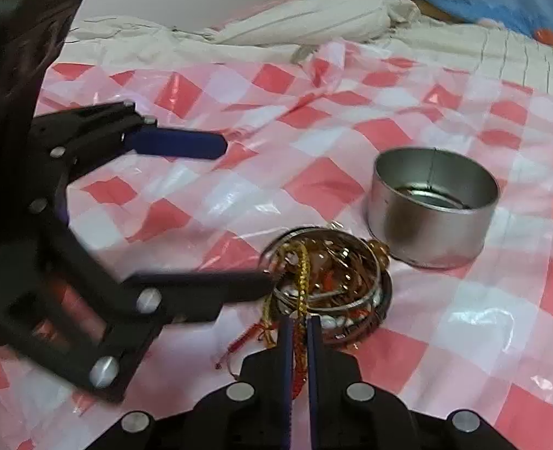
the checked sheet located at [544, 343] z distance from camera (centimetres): 14.3
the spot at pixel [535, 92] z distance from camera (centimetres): 39.8
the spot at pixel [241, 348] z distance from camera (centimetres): 18.3
